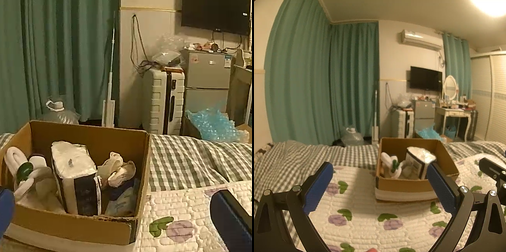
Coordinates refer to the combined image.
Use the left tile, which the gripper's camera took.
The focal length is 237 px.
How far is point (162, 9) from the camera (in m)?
1.957
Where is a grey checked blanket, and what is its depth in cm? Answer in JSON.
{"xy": [248, 159], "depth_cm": 50.6}
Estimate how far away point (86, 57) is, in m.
2.179
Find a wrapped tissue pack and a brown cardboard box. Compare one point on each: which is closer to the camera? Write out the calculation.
Wrapped tissue pack: at (75, 174), depth ≈ 28.1 cm
Brown cardboard box: at (75, 228), depth ≈ 24.4 cm
Comparison: 24.4 < 28.1
Closer to the camera: brown cardboard box
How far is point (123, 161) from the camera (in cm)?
38.3
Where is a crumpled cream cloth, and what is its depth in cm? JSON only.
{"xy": [116, 168], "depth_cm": 37.4}
